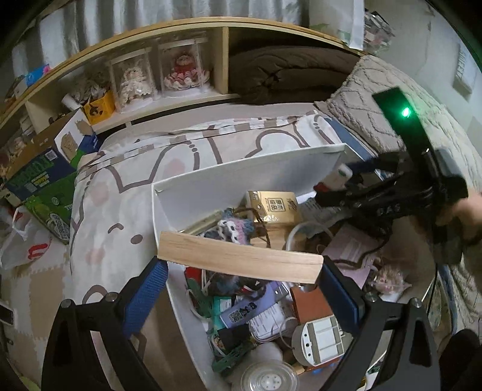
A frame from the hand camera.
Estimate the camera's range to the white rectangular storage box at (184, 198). I'd estimate 22.1 cm.
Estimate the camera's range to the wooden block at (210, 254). I'd estimate 9.9 cm.
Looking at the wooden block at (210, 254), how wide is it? roughly 1.7 cm
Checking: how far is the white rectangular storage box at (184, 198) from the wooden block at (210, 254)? Straight line: 13.7 cm.
